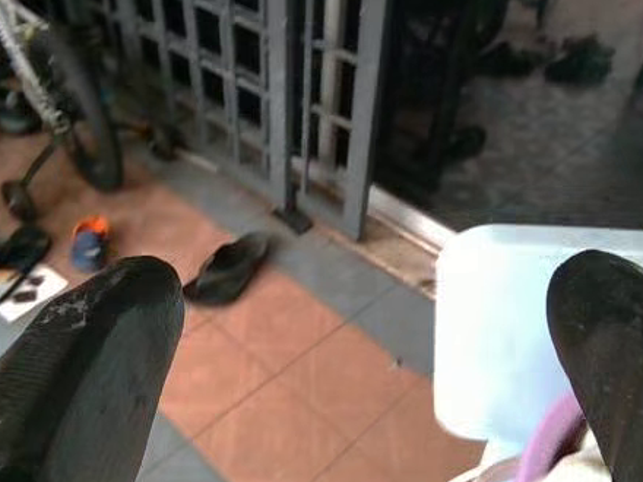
- distance camera to the spot at (257, 183): 1.38m
- depth to the spot at (347, 307): 1.17m
- Euclidean the spot at (347, 307)–the spot at (257, 183): 0.39m
- camera range to the spot at (142, 240): 1.29m
- the spot at (436, 203) ↔ the spot at (142, 240) distance: 0.64m
- the spot at (164, 18) depth estimate: 1.39m
- depth reading for the spot at (436, 203): 1.28m
